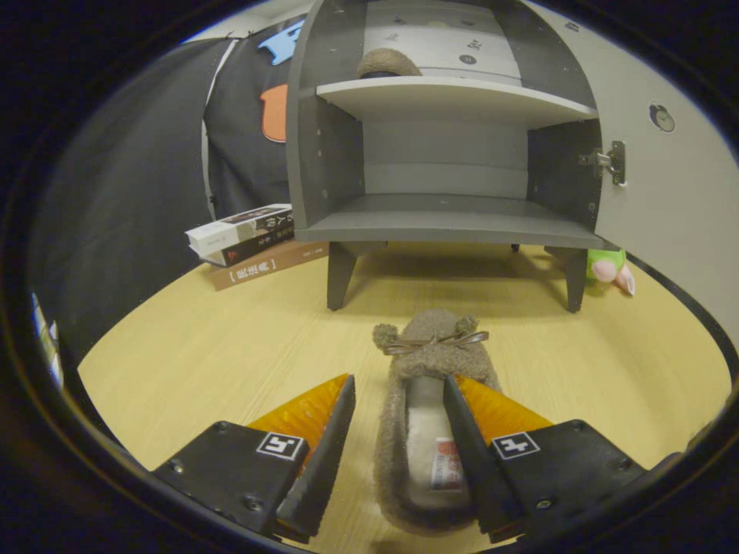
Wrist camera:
The distance from the camera to pixel x=511, y=438 is 6 centimetres.
The distance of pixel x=511, y=438 from pixel x=476, y=257 is about 43 centimetres.
Seen from the camera, pixel x=476, y=257 lies at a depth of 44 centimetres.
The z-distance from the camera to pixel x=583, y=406 is 13 centimetres.
Looking at pixel x=351, y=219 and pixel x=259, y=363, the camera sits closer to pixel x=259, y=363.
